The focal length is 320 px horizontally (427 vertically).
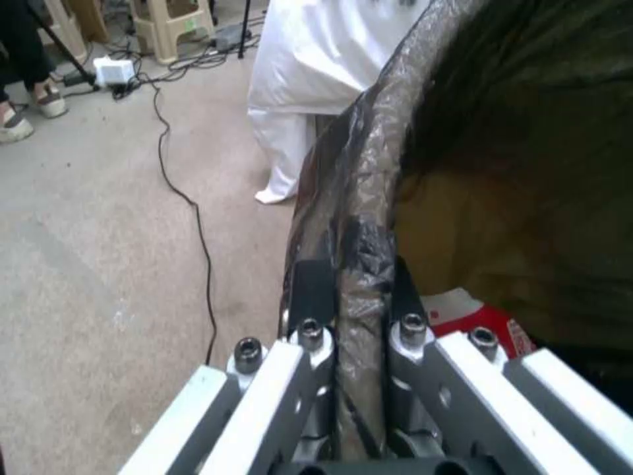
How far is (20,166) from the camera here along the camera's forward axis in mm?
1131

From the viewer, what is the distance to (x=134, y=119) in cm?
133.2

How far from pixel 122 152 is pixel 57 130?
0.390 metres

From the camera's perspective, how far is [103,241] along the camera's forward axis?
34.06 inches

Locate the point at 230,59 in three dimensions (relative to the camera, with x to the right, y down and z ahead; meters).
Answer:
(-0.466, -0.751, 1.768)

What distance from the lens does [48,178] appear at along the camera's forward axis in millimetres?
1075

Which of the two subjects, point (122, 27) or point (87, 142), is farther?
point (122, 27)

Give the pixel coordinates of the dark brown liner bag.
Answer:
(369, 165)

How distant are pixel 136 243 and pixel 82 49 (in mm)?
1616

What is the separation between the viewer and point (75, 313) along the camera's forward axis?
72.0 centimetres

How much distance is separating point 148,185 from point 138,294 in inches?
14.80

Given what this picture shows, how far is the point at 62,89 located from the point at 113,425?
5.143 ft

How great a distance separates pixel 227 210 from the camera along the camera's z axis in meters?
0.925

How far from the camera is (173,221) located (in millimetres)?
903

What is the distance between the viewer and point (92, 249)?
848mm

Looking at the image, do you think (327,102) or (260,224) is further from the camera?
(260,224)

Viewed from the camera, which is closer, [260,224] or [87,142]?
[260,224]

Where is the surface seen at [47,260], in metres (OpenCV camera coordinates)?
(-0.700, 0.040, 0.830)
